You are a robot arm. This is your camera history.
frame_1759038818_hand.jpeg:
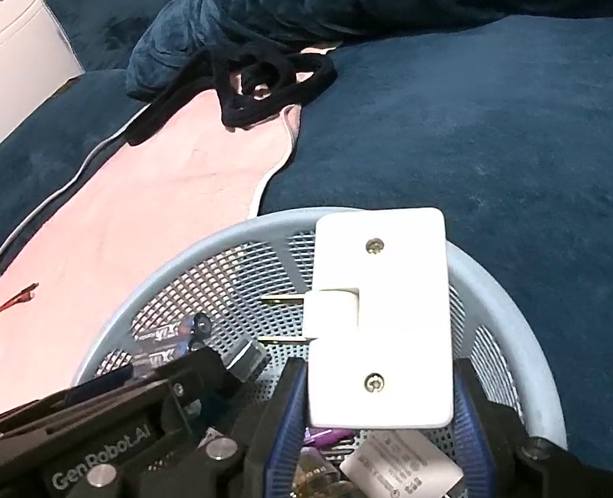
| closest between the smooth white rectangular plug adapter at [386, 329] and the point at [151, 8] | The smooth white rectangular plug adapter at [386, 329]. |
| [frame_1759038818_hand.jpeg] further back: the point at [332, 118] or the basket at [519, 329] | The point at [332, 118]. |
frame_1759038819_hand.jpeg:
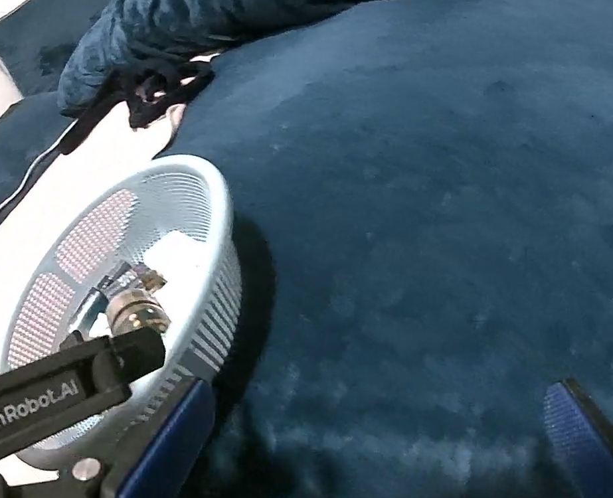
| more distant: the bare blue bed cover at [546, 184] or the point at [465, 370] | The bare blue bed cover at [546, 184]. |
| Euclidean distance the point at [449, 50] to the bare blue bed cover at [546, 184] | 24.4 cm. |
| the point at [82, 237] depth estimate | 35.6 cm. |
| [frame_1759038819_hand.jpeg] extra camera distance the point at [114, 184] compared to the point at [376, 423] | 15.1 cm. |
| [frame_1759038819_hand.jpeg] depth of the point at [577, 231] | 21.0 cm. |
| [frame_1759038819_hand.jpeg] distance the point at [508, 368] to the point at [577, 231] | 10.1 cm. |
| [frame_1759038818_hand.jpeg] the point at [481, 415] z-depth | 8.3 cm. |
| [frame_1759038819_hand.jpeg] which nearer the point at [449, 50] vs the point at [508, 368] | The point at [508, 368]. |
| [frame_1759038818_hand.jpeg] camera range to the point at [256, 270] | 24.2 cm. |
